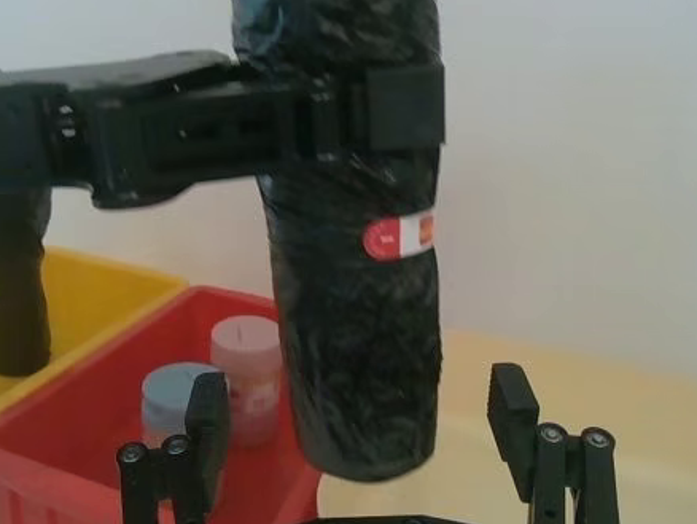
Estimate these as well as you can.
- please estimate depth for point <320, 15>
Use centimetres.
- 13.6 centimetres
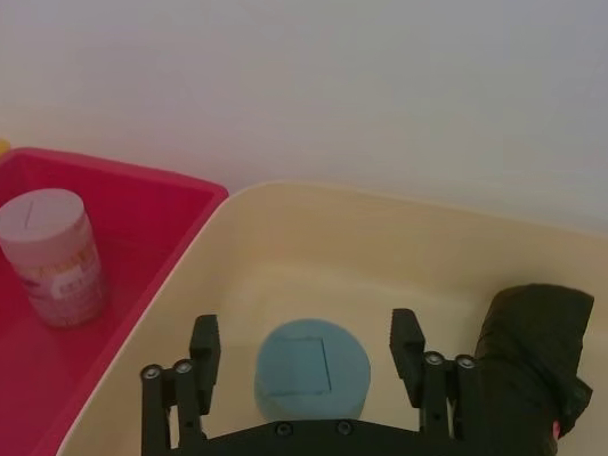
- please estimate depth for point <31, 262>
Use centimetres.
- 24.5 centimetres
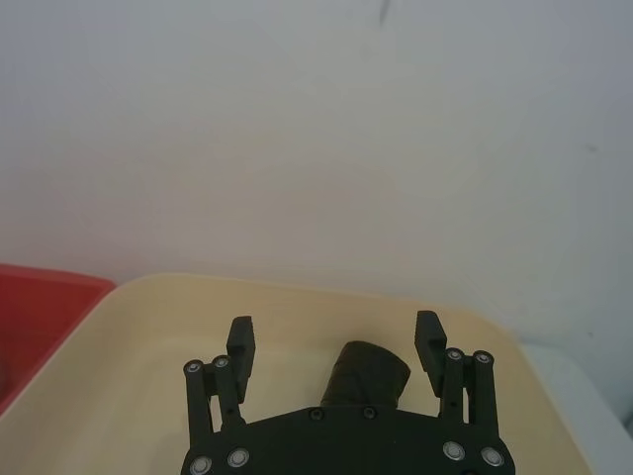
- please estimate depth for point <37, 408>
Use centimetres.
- 24.2 centimetres
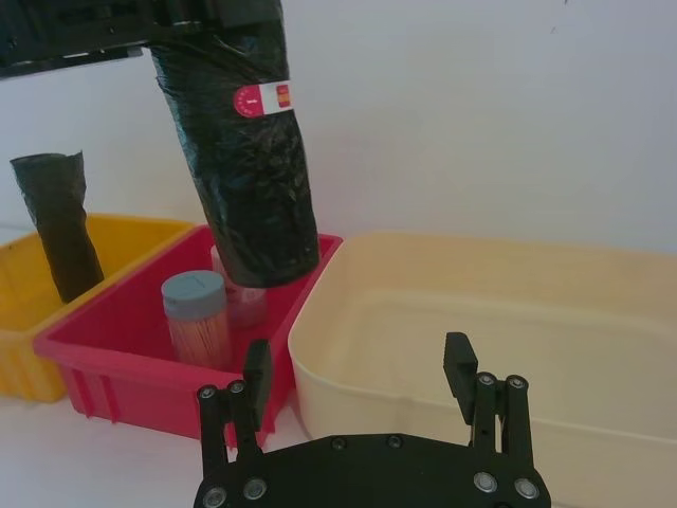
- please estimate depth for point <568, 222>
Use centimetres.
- 48.1 centimetres
